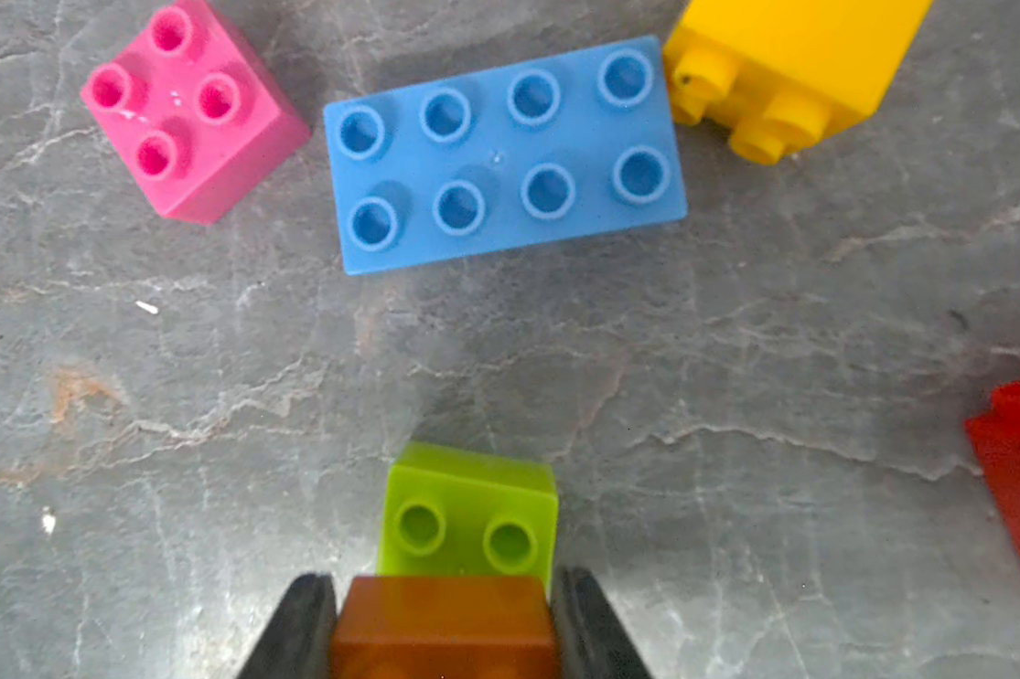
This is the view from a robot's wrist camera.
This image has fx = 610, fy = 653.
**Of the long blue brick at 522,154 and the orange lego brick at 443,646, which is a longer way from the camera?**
The long blue brick is the more distant one.

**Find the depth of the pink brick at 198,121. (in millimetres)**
123 millimetres.

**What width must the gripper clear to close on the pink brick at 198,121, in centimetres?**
Something like 3.2 centimetres.

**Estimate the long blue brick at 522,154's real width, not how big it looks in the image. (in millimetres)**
Around 31 millimetres across.

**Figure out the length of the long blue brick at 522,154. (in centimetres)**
About 6.4 centimetres.

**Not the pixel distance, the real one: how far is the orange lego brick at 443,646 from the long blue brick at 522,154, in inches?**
Close to 2.9 inches.

